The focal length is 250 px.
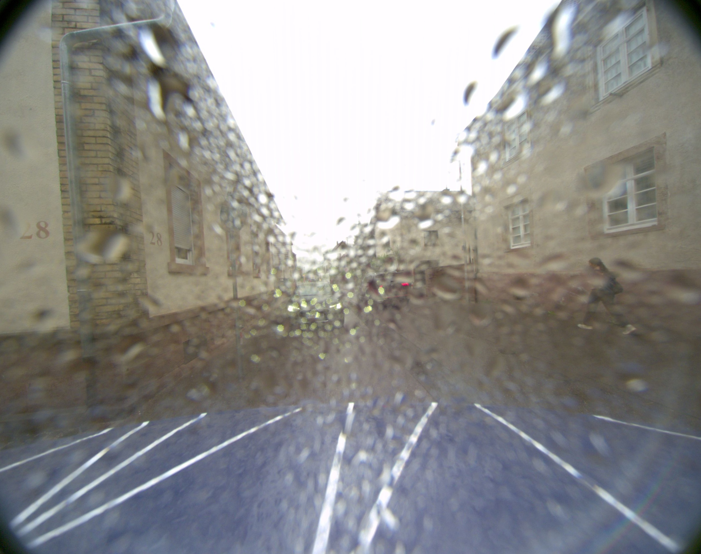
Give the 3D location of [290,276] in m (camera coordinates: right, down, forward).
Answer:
(-6.58, -0.36, 26.33)

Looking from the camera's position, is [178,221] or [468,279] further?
[468,279]

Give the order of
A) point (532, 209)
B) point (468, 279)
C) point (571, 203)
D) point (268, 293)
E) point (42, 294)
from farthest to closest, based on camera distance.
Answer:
point (268, 293) → point (468, 279) → point (532, 209) → point (571, 203) → point (42, 294)

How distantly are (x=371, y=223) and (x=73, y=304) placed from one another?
1027 inches

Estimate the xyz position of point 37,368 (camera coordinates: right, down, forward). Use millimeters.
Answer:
(-3526, 998, 2761)

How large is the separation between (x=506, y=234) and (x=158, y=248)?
379 inches

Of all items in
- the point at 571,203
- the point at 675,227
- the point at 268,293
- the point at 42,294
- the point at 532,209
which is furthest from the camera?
the point at 268,293

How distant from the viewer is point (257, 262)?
10.7 metres

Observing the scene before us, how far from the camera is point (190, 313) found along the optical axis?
474cm

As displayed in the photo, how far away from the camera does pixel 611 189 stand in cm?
572

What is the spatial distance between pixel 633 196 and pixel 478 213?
4.98 m

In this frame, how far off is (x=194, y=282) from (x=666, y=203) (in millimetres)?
9026

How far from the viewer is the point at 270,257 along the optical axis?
13803 millimetres

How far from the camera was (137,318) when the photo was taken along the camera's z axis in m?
3.32

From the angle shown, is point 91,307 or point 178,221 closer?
point 91,307

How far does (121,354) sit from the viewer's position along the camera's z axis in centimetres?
303

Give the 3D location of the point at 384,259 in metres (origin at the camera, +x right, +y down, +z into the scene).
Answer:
(3.13, -1.91, 23.71)

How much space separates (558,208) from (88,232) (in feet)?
30.6

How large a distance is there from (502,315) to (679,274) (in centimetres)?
393

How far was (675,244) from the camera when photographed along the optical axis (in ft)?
14.4

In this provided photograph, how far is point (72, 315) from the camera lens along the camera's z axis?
8.95 feet

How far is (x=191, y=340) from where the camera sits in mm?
4699

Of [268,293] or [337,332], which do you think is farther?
[268,293]
